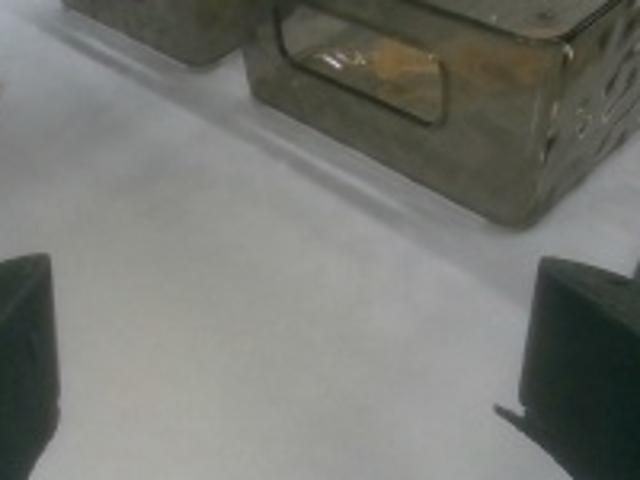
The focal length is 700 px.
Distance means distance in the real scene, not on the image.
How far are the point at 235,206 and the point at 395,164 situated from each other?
2.56 inches

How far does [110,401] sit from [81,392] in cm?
1.1

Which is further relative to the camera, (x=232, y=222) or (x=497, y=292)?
(x=232, y=222)

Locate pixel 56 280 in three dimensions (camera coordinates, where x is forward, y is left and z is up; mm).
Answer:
(258, 102, -16)

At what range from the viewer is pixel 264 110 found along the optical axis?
0.324 metres

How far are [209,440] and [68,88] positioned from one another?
0.228 metres

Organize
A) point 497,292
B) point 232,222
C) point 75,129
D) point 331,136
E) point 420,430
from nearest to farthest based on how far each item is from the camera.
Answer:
point 420,430 < point 497,292 < point 232,222 < point 331,136 < point 75,129

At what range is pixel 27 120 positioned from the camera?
1.111ft

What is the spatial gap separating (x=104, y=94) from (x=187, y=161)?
80 millimetres

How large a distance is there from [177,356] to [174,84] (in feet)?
0.554

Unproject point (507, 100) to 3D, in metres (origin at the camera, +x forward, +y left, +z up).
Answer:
(0.222, -0.056, 0.042)

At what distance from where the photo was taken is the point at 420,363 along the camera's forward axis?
0.222m

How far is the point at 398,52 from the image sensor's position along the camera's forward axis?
26.3cm

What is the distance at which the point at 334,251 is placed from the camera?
25.8 cm

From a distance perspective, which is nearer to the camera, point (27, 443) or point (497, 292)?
point (27, 443)

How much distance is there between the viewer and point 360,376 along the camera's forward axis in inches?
8.65

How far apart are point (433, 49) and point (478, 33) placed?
0.020m

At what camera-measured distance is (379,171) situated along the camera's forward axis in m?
0.286

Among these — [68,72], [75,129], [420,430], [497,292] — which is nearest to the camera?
[420,430]

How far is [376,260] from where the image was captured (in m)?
0.253

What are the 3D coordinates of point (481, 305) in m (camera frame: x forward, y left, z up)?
(0.236, -0.052, -0.022)

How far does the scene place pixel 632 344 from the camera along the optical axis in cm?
8.1

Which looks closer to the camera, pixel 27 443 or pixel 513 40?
pixel 27 443
